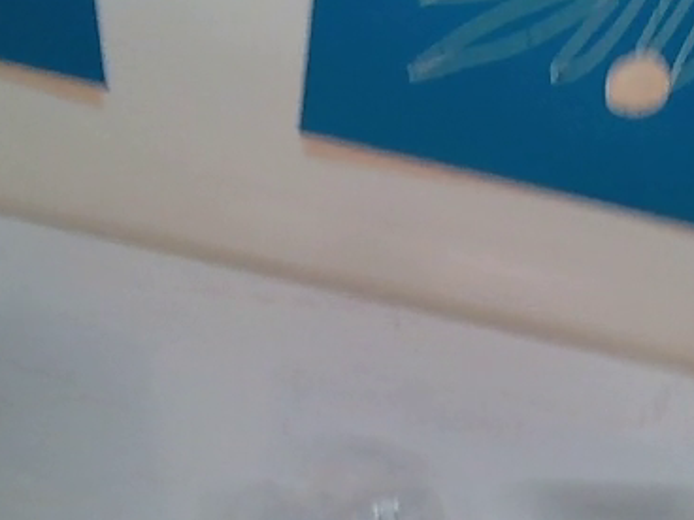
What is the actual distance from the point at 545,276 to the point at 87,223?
1.121ft

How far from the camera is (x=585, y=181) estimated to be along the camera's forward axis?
0.466 metres

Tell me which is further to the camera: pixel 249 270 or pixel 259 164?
pixel 249 270

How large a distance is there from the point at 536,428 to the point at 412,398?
3.51 inches

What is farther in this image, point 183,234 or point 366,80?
point 183,234

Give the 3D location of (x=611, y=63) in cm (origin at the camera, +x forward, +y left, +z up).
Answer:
(41.1, -14.7, 10.9)

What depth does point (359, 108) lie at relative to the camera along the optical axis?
1.518 feet

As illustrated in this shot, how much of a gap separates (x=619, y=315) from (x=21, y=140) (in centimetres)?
44.1

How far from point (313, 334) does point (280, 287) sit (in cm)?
5.0

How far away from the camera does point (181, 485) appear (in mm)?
439

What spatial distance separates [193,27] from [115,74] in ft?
0.218

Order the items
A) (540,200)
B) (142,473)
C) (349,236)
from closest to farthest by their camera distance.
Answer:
(142,473)
(540,200)
(349,236)

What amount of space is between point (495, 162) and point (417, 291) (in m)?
0.129

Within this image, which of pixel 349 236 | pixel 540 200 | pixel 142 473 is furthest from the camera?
pixel 349 236

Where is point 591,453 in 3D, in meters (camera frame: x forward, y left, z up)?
(0.491, -0.168, -0.133)

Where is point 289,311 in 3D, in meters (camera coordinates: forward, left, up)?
(0.543, 0.041, -0.038)

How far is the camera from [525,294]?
54.1 cm

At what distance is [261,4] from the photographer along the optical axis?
1.412ft

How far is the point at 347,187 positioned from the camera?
1.656ft

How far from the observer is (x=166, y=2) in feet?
1.448

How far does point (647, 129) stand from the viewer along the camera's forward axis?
17.02 inches

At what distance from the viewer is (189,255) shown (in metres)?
0.571
